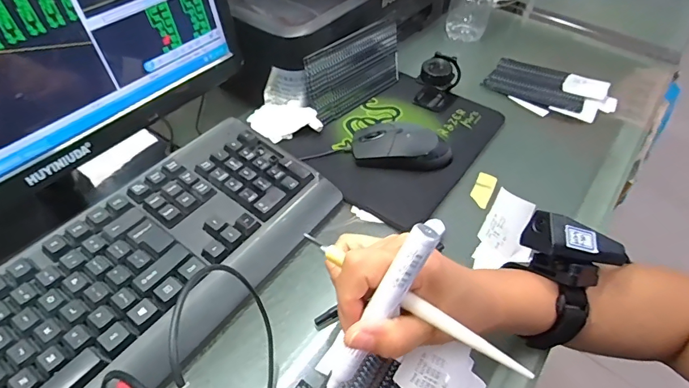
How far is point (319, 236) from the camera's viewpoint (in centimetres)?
41.1

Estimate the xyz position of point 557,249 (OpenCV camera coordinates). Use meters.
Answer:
(0.148, 0.038, 0.289)

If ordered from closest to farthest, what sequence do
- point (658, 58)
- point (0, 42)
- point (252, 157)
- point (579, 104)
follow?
point (0, 42), point (252, 157), point (579, 104), point (658, 58)

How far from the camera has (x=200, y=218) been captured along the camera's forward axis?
0.380 m

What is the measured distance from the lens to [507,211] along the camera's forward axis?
386 millimetres

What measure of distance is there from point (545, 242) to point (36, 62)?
653mm

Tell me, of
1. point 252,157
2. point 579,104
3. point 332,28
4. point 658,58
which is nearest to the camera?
point 252,157

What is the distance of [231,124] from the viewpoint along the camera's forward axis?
46.1 cm

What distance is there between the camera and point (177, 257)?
35.2 cm

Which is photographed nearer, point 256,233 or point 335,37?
point 256,233

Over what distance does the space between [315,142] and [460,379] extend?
307 millimetres

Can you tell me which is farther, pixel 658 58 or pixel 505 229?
pixel 658 58

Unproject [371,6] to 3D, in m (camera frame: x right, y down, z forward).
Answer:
(0.036, -0.242, 0.538)

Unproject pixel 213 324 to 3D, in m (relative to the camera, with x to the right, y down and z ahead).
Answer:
(-0.108, 0.107, 0.344)

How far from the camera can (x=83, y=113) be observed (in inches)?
14.40

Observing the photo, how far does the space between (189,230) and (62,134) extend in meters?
0.134

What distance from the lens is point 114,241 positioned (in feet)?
1.153

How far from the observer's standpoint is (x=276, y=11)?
1.525 ft

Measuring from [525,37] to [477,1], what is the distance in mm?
151

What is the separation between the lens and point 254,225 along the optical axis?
0.385 metres

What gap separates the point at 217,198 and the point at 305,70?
180 millimetres

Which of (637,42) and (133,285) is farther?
(637,42)

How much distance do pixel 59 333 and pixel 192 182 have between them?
161 millimetres
